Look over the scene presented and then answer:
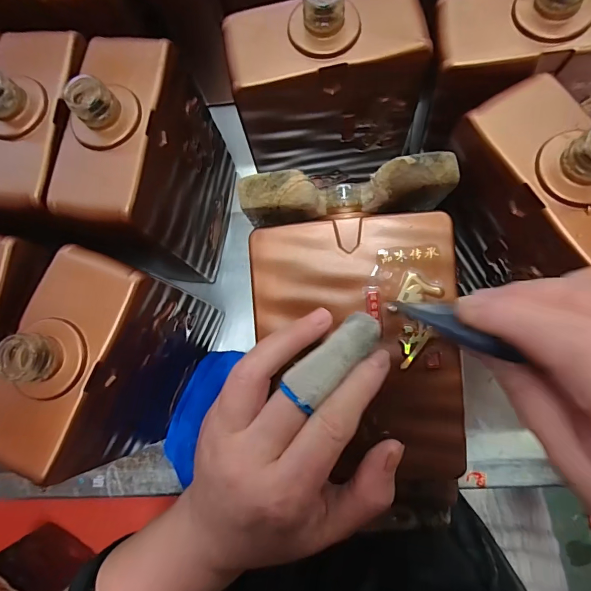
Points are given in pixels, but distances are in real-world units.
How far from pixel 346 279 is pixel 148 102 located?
5.70 inches

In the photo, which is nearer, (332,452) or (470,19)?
(332,452)

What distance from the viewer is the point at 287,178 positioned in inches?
8.16

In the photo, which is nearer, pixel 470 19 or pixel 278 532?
pixel 278 532

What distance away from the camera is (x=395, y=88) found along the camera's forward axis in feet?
0.76

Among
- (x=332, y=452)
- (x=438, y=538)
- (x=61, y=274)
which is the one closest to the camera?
(x=332, y=452)

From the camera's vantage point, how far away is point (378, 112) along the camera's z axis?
9.87 inches

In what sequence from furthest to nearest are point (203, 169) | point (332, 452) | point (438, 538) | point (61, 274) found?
1. point (438, 538)
2. point (203, 169)
3. point (61, 274)
4. point (332, 452)

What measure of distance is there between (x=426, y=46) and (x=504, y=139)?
66 mm

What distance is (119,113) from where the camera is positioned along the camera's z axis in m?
0.21

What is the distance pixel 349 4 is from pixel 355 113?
0.185ft

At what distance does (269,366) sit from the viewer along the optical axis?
18.8 centimetres

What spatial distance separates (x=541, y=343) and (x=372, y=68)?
0.561ft

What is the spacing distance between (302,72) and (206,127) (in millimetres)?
95

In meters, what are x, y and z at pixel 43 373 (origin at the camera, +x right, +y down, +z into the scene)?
(-0.116, 0.036, 0.180)

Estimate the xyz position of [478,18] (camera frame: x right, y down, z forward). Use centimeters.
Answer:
(9.8, -14.9, 21.1)

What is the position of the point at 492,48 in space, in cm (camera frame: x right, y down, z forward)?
(10.4, -13.0, 20.7)

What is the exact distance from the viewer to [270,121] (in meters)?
0.25

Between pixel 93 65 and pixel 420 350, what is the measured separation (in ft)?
0.80

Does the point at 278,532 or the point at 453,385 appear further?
the point at 453,385

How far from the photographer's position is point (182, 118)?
0.24 m

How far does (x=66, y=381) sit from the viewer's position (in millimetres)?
186

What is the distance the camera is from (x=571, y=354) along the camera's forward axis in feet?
0.39
